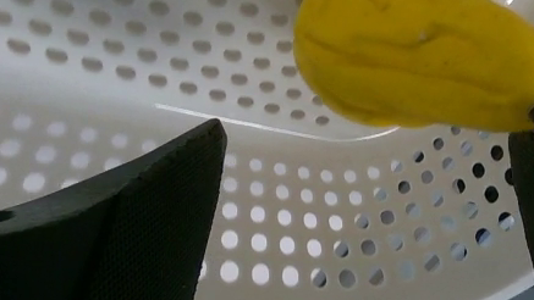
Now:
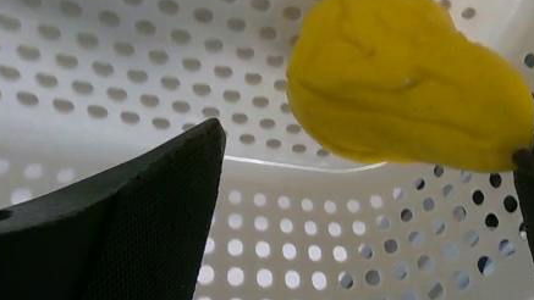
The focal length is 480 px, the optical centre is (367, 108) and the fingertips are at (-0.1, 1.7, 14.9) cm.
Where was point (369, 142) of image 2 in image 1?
[378, 99]
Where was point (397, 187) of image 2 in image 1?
[395, 159]
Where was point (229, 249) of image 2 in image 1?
[223, 212]
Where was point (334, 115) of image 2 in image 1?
[342, 70]
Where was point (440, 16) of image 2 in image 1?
out of view
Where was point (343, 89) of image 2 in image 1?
[354, 44]
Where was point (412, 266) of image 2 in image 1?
[408, 237]
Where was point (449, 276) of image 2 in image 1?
[445, 248]
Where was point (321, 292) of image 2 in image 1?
[316, 259]
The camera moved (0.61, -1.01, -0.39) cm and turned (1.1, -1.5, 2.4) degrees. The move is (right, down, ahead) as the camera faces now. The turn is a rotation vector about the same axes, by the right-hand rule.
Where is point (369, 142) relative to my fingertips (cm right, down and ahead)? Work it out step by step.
In image 1: (378, 99)
Lens distortion: small
With the camera's turn undone = (378, 99) rotated by (-1.1, 1.5, -2.4) degrees = (390, 107)
Shift in y = 107 − 142 = -35 px
Pixels from centre = 107 − 108 = -1 px
Depth = (focal length × move down − pixels from centre × move ahead) / shift = (480 × (-1.01) − (-1) × (-0.39)) / (-35) = (-484.8 − 0.39) / (-35) = -485.19 / (-35) = 13.9 cm
Right of the camera = (x − centre x) × depth / focal length = (369 − 367) × 13.9 / 480 = 0.1 cm
Down from the camera = (y − centre y) × depth / focal length = (142 − 108) × 13.9 / 480 = 1.0 cm
Offset = (right, down, depth) − fingertips = (0.1, 1.0, 13.9) − (-0.1, 1.7, 14.9) = (0.2, -0.7, -1.0) cm
Is that point where the fingertips would close? maybe
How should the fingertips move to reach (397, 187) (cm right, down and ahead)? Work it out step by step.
In image 1: (395, 159)
Lens distortion: small
With the camera's turn undone = (395, 159) rotated by (-1.1, 1.5, -2.4) degrees = (410, 167)
Shift in y = 167 − 187 = -20 px
Pixels from centre = 167 − 108 = 59 px
Depth = (focal length × move down − pixels from centre × move ahead) / shift = (480 × (-1.01) − 59 × (-0.39)) / (-20) = (-484.8 − (-23.01)) / (-20) = -461.79 / (-20) = 23.1 cm
Right of the camera = (x − centre x) × depth / focal length = (397 − 367) × 23.1 / 480 = 1.4 cm
Down from the camera = (y − centre y) × depth / focal length = (187 − 108) × 23.1 / 480 = 3.8 cm
Offset = (right, down, depth) − fingertips = (1.4, 3.8, 23.1) − (-0.1, 1.7, 14.9) = (1.5, 2.1, 8.2) cm
Is that point where the fingertips would close? no
